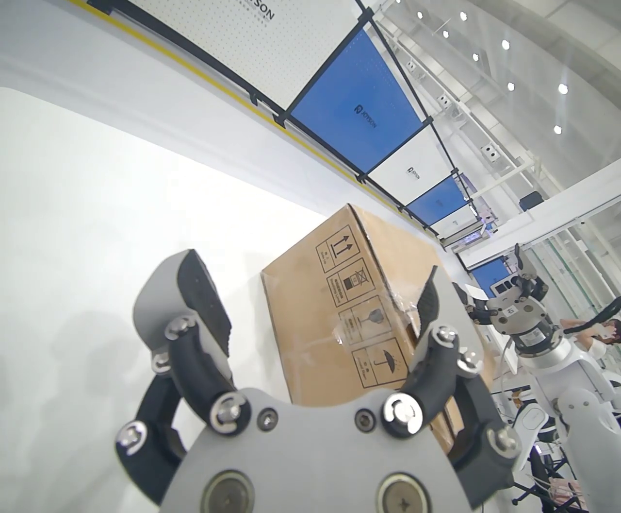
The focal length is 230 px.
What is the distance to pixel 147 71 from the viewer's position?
51.33 inches

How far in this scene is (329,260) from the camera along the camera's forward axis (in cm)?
23.9

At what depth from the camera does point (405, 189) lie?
393.1 centimetres

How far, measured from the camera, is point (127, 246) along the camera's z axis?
0.705ft

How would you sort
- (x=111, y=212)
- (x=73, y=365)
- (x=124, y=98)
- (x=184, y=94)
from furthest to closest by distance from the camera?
(x=184, y=94)
(x=124, y=98)
(x=111, y=212)
(x=73, y=365)

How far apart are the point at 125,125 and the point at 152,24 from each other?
1.11m

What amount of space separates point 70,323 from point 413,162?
12.646 ft

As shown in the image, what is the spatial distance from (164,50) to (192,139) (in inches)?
34.81

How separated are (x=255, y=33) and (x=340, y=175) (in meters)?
1.60

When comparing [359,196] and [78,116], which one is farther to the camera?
[359,196]

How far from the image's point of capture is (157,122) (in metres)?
1.18

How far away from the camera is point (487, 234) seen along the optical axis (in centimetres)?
659.8

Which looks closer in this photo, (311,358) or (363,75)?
(311,358)

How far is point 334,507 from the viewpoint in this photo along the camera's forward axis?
49 millimetres

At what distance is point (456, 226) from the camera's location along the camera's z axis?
591.4 centimetres

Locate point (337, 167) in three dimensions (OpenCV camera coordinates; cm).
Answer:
(26.9, -113.9, 295.1)

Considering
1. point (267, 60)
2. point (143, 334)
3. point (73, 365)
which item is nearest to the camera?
point (143, 334)

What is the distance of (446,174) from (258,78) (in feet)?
10.71

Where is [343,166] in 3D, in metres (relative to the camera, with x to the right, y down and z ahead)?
(0.352, -1.197, 3.084)

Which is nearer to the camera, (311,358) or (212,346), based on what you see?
(212,346)

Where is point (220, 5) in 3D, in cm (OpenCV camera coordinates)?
(-66.8, -172.7, 145.9)

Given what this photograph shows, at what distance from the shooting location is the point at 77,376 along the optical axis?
0.491 ft

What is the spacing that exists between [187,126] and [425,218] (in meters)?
4.93
